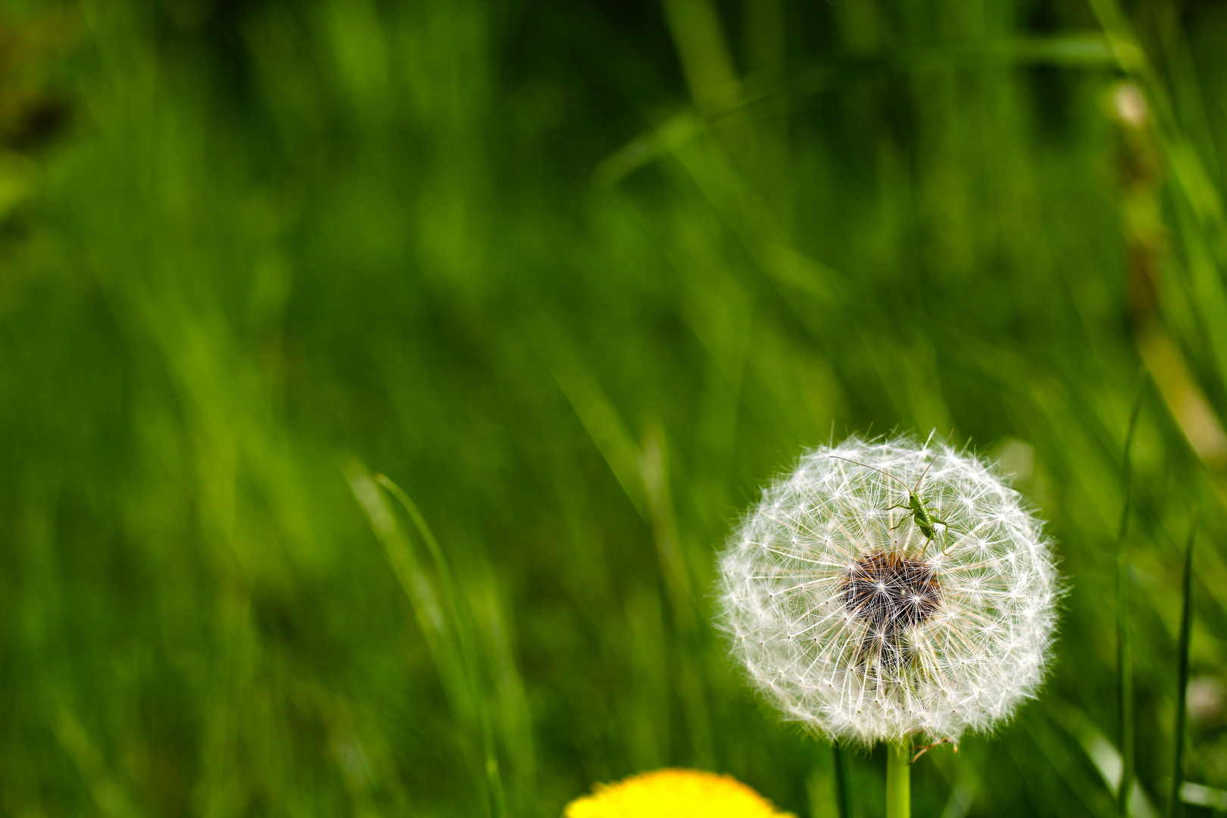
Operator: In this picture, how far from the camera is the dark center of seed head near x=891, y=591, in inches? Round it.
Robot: 8 inches
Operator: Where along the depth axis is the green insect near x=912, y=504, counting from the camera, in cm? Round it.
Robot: 19 centimeters
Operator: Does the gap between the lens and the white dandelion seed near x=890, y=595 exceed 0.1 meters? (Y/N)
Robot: Y
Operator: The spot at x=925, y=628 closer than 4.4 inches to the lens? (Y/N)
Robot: N
